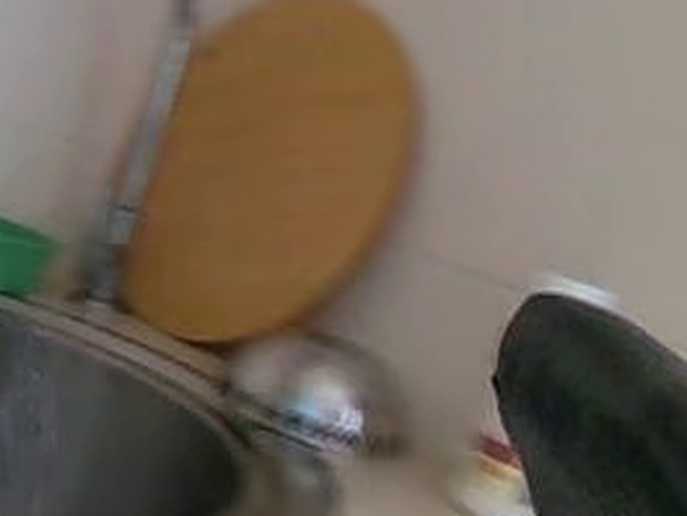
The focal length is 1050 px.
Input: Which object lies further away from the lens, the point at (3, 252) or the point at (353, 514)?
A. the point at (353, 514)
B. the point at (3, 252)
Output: B
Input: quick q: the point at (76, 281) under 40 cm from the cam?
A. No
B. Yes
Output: A
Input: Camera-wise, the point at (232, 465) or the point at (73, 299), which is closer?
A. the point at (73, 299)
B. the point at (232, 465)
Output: B
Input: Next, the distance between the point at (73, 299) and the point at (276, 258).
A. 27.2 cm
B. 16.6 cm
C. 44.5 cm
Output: B
